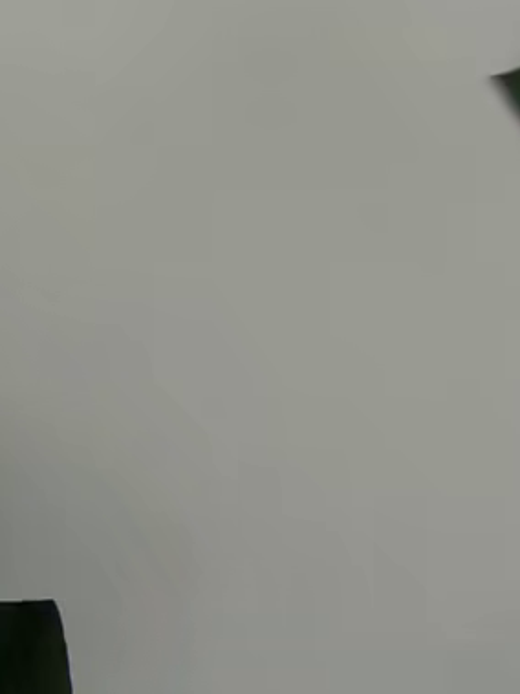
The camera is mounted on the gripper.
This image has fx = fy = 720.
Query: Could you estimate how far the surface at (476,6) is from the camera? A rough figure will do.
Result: 29 centimeters
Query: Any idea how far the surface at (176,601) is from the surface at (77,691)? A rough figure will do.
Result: 5 centimeters
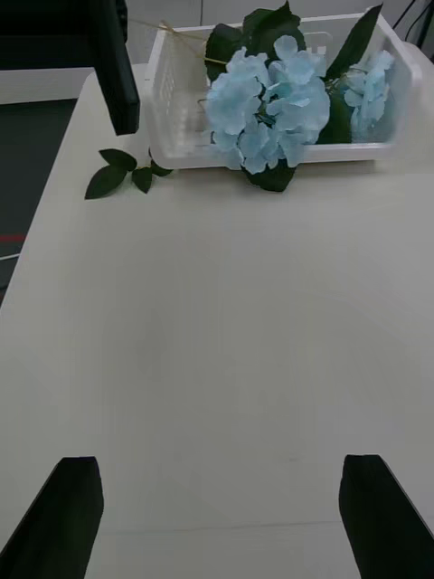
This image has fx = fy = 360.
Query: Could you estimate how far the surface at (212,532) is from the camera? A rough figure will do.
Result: 28 centimeters
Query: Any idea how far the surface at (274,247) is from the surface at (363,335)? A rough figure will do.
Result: 15 centimeters
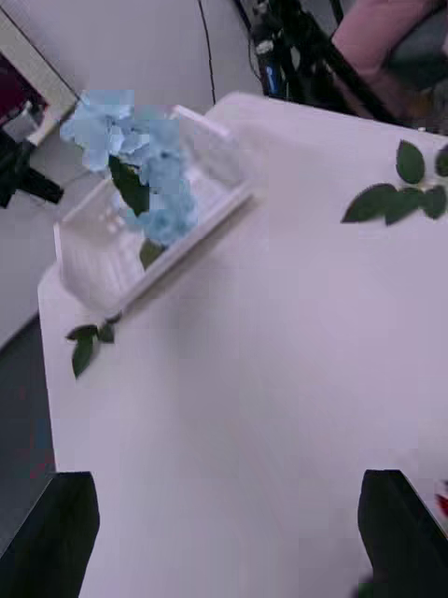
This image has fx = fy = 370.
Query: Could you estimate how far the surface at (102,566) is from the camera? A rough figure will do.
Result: 42 centimeters
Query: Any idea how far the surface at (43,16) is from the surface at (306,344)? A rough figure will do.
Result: 215 centimeters
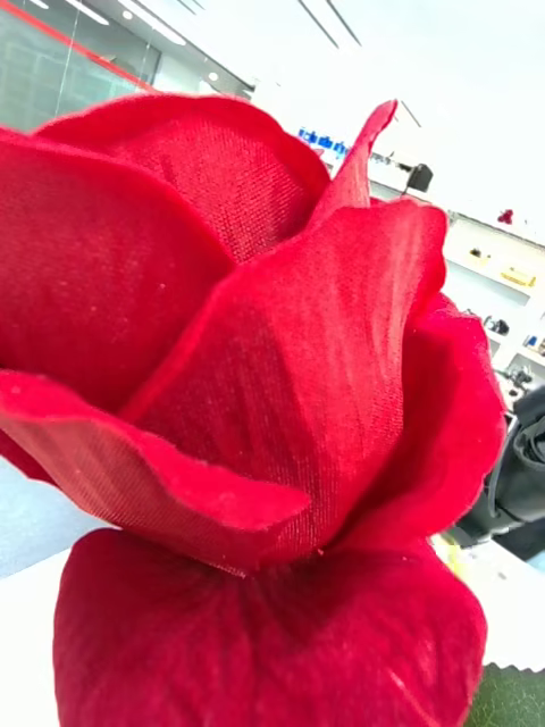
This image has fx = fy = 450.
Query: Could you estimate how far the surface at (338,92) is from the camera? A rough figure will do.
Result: 510 centimeters
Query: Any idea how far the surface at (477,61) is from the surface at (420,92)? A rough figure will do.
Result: 79 centimeters
